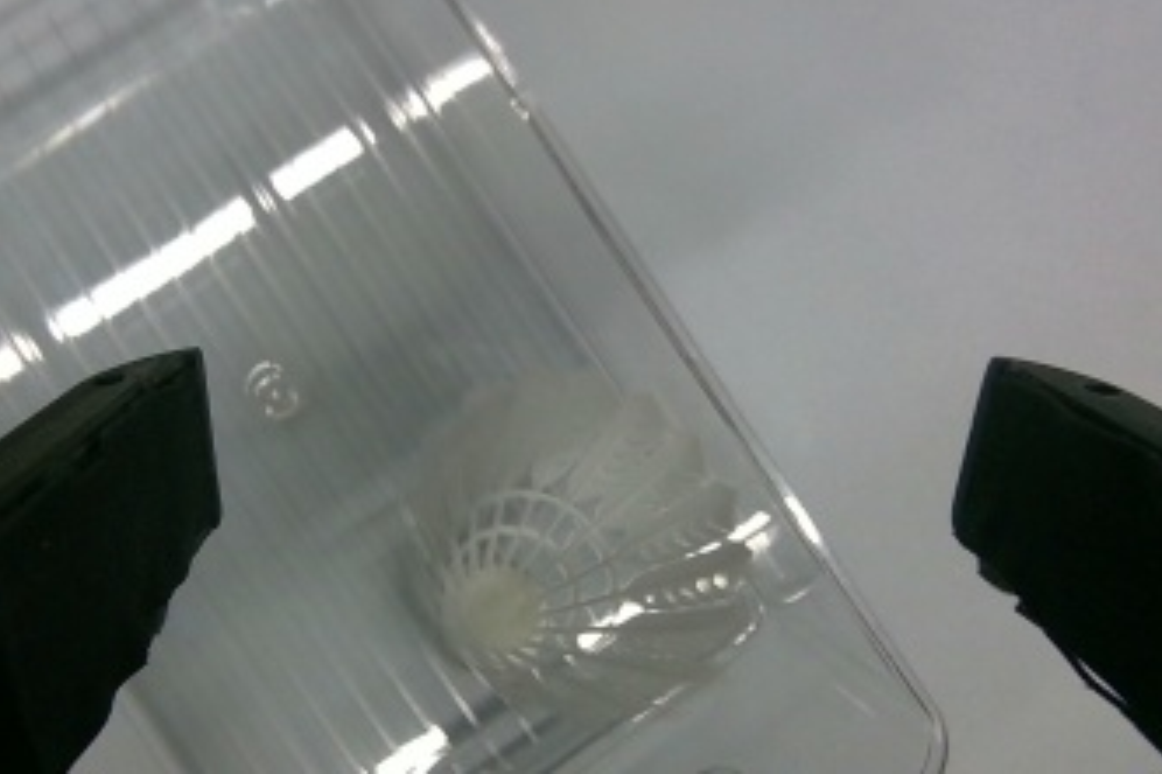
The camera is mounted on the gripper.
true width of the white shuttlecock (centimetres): 8.6
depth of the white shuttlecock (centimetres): 20.1
